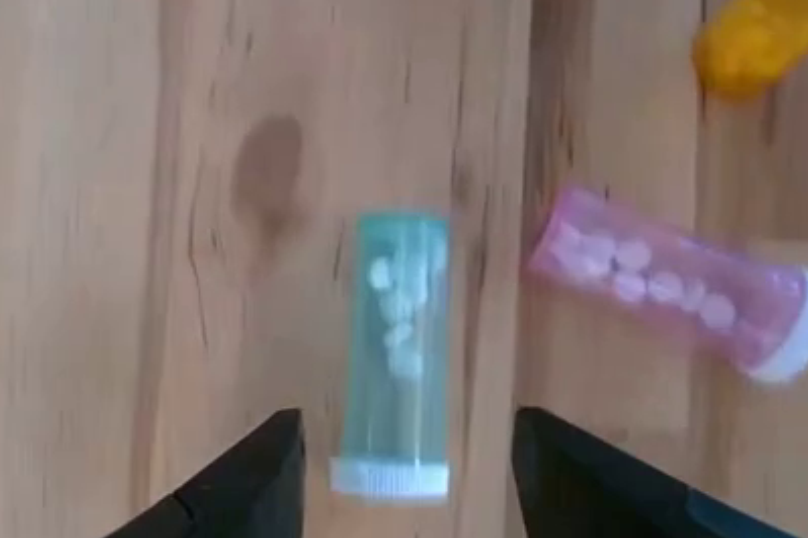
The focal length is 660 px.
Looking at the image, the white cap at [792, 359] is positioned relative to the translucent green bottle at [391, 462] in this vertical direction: up.
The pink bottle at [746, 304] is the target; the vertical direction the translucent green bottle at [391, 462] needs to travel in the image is up.
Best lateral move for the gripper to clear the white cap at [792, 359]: left.
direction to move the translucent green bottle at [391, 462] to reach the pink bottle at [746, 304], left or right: right
